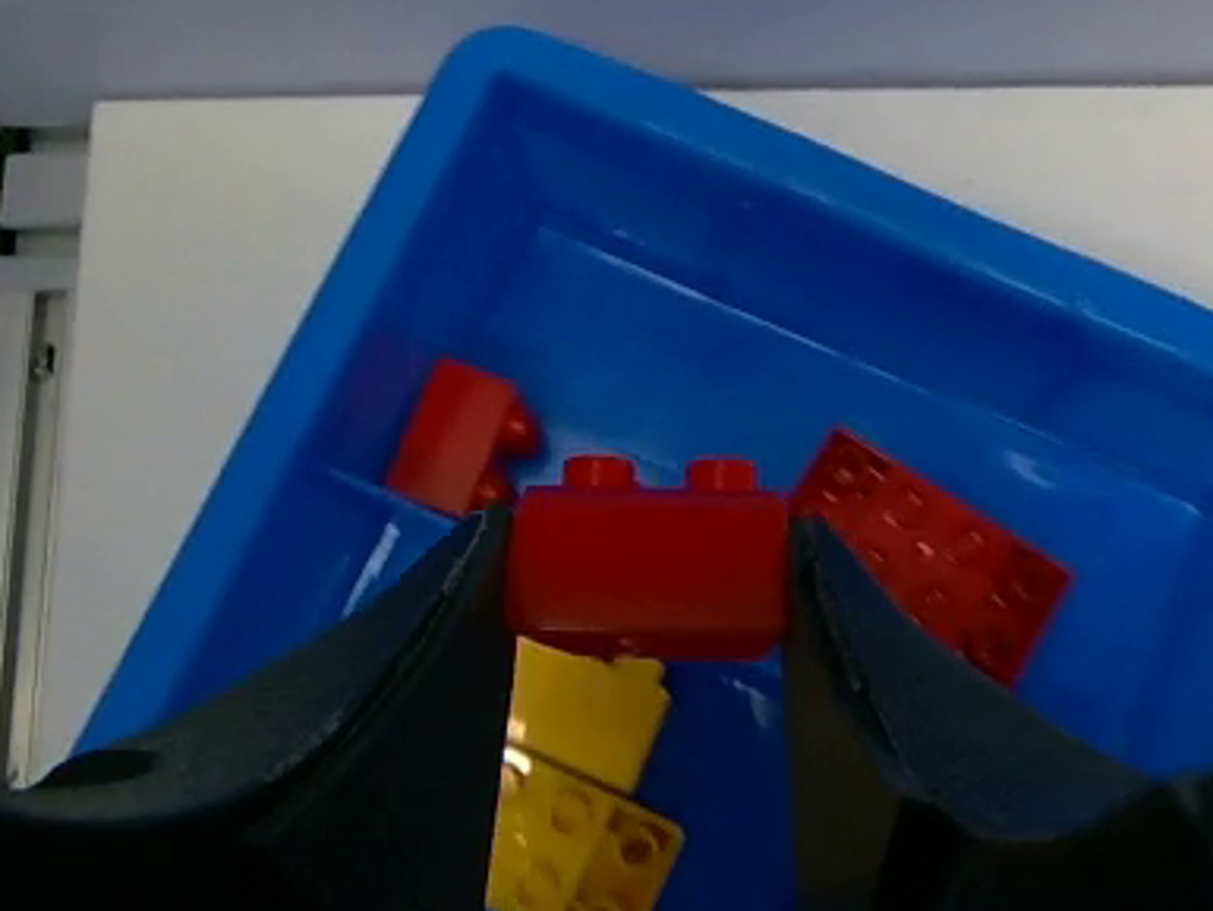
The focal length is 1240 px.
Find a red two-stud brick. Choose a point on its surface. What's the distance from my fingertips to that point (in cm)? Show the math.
Where the fingertips would meet: pixel (649, 539), depth ≈ 14.9 cm
Red two-stud brick: pixel (650, 559), depth ≈ 13.2 cm
Forward = object depth - fingertip depth = 13.2 - 14.9 = -1.7 cm
Right of the fingertips ≈ 0.1 cm
Down from the fingertips ≈ 0.0 cm
Straight-line distance = sqrt(forward^2 + right^2 + down^2) = sqrt((-1.7)^2 + 0.1^2 + 0.0^2) = 1.7 cm
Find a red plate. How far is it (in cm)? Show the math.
Pixel: (931, 550)
Opposite edges: (806, 467), (1041, 631)
Apparent size = sqrt((1041 - 806)^2 + (631 - 467)^2) = 287 px
Real size ≈ 6.4 cm
Distance from the camera = focal length * real size / apparent size = 1240 * 6.4 / 287 = 27.7 cm
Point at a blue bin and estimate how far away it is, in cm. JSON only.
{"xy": [1208, 370], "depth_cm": 22.7}
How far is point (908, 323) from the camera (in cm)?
26.8
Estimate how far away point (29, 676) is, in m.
0.308
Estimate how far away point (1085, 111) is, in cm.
32.9
